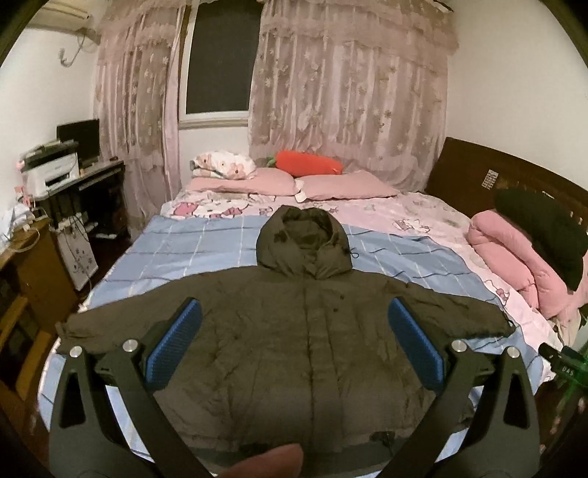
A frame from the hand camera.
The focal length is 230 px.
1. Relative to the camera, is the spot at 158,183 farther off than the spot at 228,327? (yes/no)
Yes.
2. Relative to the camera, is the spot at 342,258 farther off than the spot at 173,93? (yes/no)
No.
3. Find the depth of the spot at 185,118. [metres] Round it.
About 1.5 m.
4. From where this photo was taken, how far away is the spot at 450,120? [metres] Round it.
About 1.5 m.
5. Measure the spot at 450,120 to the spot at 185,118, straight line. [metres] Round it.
About 2.3 m.
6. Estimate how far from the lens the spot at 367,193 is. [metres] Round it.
About 1.4 m.
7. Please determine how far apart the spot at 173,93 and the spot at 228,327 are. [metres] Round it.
About 1.7 m.
